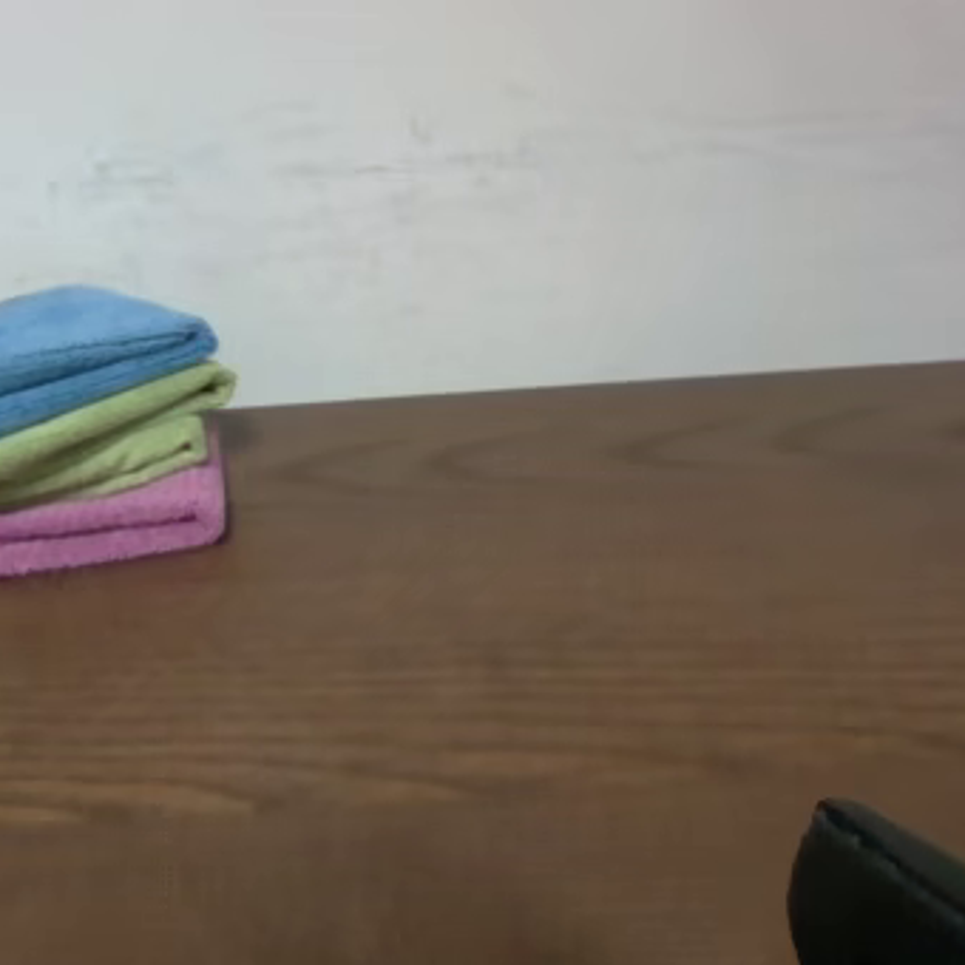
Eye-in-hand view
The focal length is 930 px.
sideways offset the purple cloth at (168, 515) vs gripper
Left: 99 mm.

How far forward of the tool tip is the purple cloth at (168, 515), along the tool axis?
352 mm.

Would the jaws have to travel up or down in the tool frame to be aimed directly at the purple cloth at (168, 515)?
Down.

